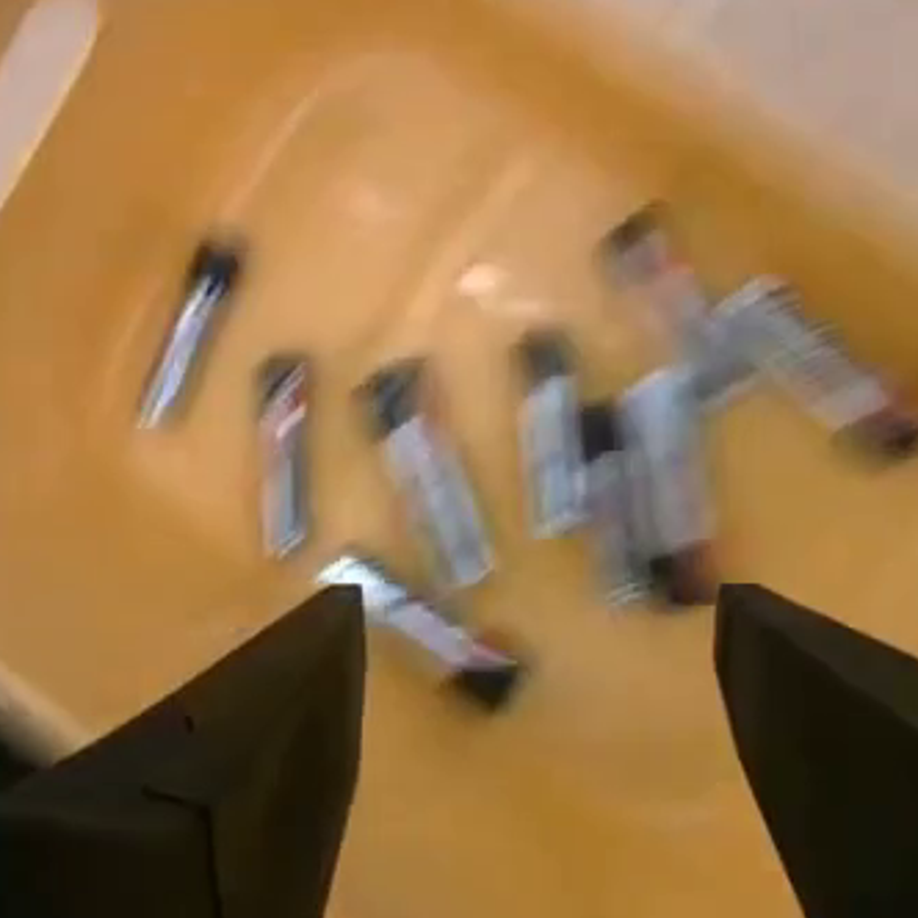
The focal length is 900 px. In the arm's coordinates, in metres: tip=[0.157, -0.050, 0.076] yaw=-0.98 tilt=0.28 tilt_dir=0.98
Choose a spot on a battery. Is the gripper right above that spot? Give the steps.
Battery: at (424, 463)
Going straight down, the gripper lands at: (549, 520)
Offset right in the image ≈ -0.027 m
Offset up in the image ≈ 0.012 m
Image right, in the arm's axes = (cos(yaw), sin(yaw)) = (cos(-0.98), sin(-0.98)) = (0.557, -0.830)
Image up, in the arm's axes = (-sin(yaw), cos(yaw)) = (0.830, 0.557)
Move = offset right × image right + offset up × image up = -0.027 × (0.557, -0.830) + 0.012 × (0.830, 0.557) = (-0.005, 0.029) m
Goal = tip + move = (0.157, -0.050) + (-0.005, 0.029) = (0.152, -0.021) m
Length of the move = √((-0.005)² + 0.029²) = 0.029 m
Lined up (within 0.02 m)? 0.029 ≥ 0.02, so no
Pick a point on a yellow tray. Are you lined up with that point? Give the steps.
Yellow tray: at (355, 111)
Going straight down, the gripper lands at: (549, 520)
Offset right in the image ≈ -0.042 m
Offset up in the image ≈ 0.090 m
Image right, in the arm's axes = (cos(yaw), sin(yaw)) = (cos(-0.98), sin(-0.98)) = (0.557, -0.830)
Image up, in the arm's axes = (-sin(yaw), cos(yaw)) = (0.830, 0.557)
Move = offset right × image right + offset up × image up = -0.042 × (0.557, -0.830) + 0.090 × (0.830, 0.557) = (0.051, 0.085) m
Goal = tip + move = (0.157, -0.050) + (0.051, 0.085) = (0.208, 0.035) m
Length of the move = √(0.051² + 0.085²) = 0.099 m
Lined up (within 0.02 m)? 0.099 ≥ 0.02, so no
